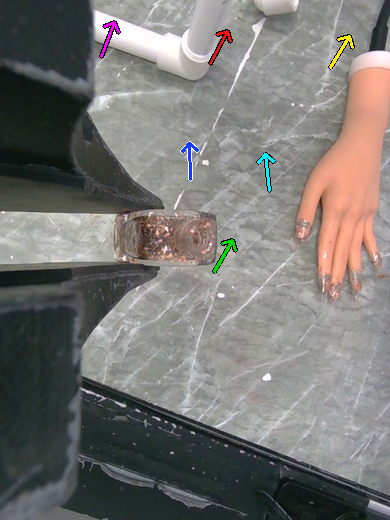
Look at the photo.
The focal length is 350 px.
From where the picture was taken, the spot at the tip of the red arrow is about 38 centimeters away.
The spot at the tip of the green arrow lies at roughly 38 centimeters from the camera.
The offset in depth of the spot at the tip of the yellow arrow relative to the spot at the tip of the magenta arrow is 7 centimeters.
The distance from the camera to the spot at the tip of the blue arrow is 37 centimeters.
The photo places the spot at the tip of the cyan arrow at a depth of 39 centimeters.
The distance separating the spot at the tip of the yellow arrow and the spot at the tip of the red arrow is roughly 15 centimeters.
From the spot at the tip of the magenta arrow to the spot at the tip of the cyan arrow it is 20 centimeters.
